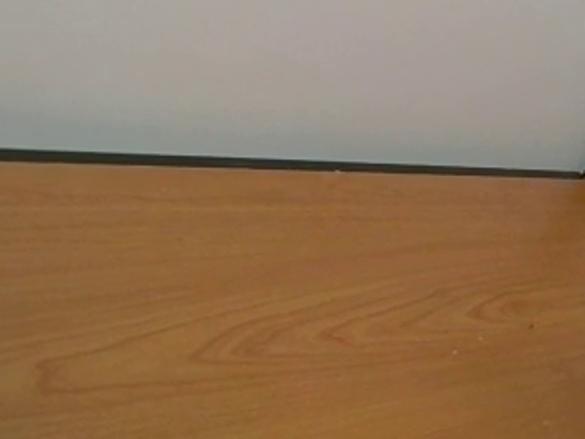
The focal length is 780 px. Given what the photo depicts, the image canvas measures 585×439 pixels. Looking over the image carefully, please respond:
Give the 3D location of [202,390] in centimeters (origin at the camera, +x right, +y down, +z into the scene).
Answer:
(-5.2, 10.1, 47.5)

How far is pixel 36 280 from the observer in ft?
1.653

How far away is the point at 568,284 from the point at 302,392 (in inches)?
13.32

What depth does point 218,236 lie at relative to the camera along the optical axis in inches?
23.52

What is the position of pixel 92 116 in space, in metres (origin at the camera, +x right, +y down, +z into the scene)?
(-0.155, -0.082, 0.648)

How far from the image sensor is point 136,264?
544mm

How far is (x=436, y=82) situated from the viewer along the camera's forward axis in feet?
2.546

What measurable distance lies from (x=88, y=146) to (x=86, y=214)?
11.3cm

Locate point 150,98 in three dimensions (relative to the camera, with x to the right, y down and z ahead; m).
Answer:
(-0.113, -0.098, 0.659)

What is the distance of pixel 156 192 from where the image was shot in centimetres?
61.6

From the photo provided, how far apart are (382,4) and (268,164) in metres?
0.175

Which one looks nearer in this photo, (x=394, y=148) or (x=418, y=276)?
(x=418, y=276)

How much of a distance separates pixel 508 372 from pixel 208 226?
253 millimetres

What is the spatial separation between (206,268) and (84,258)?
0.082 metres

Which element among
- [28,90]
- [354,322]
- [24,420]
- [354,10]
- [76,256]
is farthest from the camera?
[354,10]

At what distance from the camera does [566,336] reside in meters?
0.644

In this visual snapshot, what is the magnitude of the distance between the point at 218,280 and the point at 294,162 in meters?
0.218

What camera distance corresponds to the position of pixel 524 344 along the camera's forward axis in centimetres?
61.6

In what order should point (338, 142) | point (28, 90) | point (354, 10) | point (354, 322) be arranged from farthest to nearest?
point (338, 142), point (354, 10), point (28, 90), point (354, 322)

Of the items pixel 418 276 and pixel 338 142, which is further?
pixel 338 142

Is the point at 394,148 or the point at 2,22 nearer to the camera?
the point at 2,22

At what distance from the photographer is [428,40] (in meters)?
0.735

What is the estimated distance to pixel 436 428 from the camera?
20.07 inches
